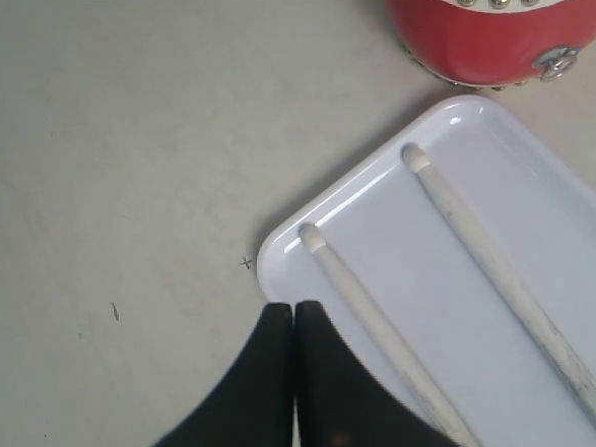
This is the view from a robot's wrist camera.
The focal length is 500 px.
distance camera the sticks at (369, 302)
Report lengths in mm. 327 mm
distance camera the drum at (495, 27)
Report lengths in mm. 254 mm
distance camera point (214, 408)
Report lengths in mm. 76 mm
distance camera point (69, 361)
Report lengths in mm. 376 mm
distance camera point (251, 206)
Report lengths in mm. 363 mm
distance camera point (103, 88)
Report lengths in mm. 416 mm
